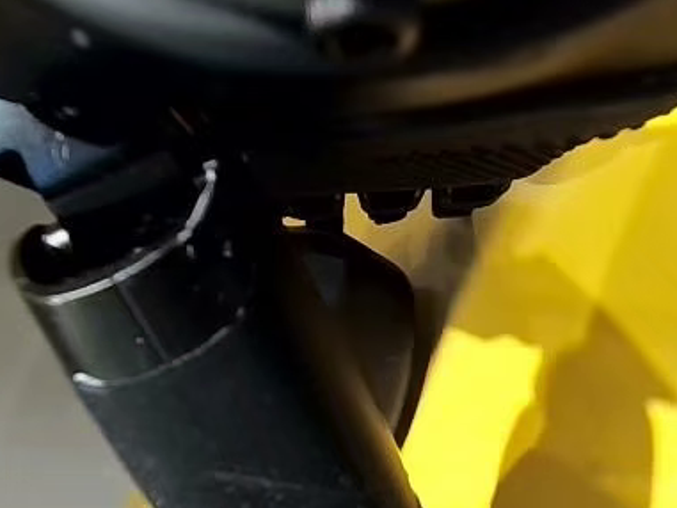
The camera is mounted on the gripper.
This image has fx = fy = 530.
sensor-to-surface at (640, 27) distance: 55 millimetres
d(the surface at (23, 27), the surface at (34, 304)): 29 millimetres
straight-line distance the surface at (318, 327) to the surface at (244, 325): 13 millimetres
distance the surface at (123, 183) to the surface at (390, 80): 33 millimetres
